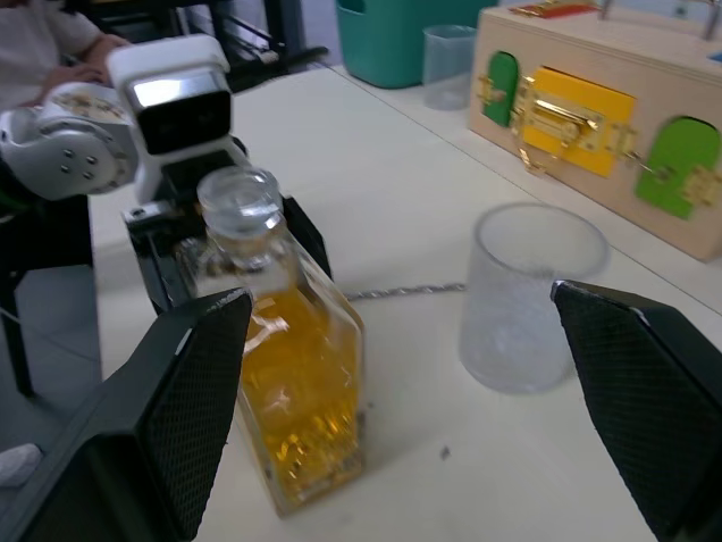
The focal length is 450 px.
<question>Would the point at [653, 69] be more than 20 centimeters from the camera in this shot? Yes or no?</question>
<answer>yes</answer>
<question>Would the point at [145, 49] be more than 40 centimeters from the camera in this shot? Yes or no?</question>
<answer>no</answer>
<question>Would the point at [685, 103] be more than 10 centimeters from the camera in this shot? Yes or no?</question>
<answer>yes</answer>
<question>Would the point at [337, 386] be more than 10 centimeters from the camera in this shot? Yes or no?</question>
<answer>yes</answer>
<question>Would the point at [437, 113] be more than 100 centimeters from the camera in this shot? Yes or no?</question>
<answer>no</answer>
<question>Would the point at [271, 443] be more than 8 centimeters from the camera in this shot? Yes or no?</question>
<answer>yes</answer>
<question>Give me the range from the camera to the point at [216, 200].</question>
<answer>15.7 centimeters</answer>
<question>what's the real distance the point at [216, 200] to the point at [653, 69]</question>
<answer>34.5 centimeters</answer>
